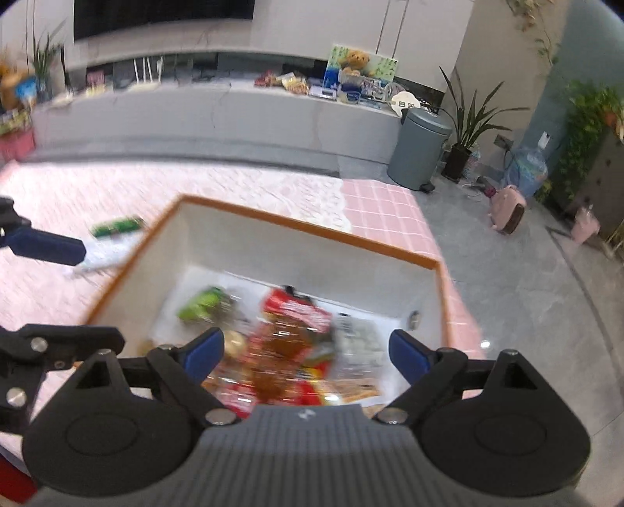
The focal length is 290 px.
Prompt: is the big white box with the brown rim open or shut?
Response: it's open at the top, so you can see the packets inside.

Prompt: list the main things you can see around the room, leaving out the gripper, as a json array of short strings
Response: ["table", "pink and white tablecloth", "white box", "packets", "grey bin", "potted plants", "water bottle", "teddy bear", "tv screen"]

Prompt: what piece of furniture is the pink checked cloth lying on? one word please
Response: table

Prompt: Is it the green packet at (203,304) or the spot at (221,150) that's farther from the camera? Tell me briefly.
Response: Looks like the spot at (221,150).

